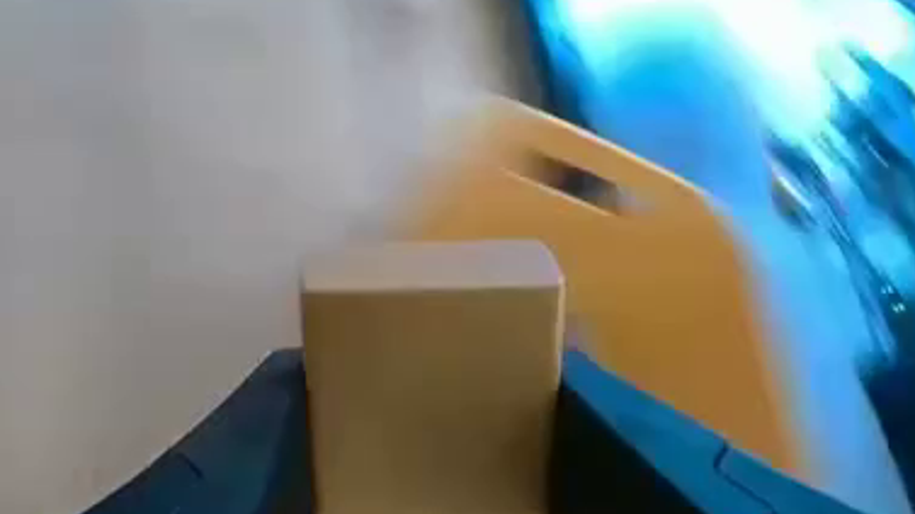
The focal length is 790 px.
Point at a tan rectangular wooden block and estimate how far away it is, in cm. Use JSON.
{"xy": [428, 316], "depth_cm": 8.3}
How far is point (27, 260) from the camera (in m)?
0.218
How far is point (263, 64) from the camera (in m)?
0.300
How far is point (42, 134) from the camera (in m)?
0.236
